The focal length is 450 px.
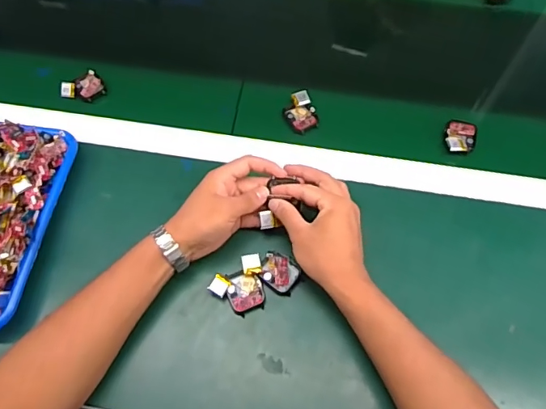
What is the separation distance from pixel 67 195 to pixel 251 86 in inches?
10.76

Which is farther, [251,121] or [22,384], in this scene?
[251,121]

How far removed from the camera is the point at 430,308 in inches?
19.37

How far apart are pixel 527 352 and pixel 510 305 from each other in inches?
1.87

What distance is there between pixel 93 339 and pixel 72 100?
33.7 centimetres

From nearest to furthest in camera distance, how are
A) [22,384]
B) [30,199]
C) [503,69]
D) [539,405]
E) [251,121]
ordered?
[22,384]
[539,405]
[30,199]
[251,121]
[503,69]

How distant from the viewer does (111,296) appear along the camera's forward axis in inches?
17.03

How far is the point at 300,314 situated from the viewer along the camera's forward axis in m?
0.479

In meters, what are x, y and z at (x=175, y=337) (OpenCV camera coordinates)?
(-0.103, 0.140, 0.475)

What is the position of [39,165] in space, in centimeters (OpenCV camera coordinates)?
(-27.4, -4.6, 52.5)

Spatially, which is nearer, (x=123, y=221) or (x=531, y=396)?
(x=531, y=396)

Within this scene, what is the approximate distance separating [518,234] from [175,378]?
1.322ft

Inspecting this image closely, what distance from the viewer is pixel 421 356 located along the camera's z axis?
1.299 feet

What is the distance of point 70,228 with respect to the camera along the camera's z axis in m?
0.522

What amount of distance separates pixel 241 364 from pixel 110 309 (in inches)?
5.55

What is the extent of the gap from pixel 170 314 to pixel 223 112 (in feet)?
0.892

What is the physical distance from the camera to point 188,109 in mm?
604

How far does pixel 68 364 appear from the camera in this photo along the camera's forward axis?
406mm

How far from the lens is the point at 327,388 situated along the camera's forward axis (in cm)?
45.1

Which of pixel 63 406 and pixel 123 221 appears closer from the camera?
pixel 63 406

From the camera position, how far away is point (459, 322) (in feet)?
1.583

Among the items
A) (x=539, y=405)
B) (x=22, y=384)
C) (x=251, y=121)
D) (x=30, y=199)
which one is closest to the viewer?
(x=22, y=384)

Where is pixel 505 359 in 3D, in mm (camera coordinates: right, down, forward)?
(234, 156, 462)
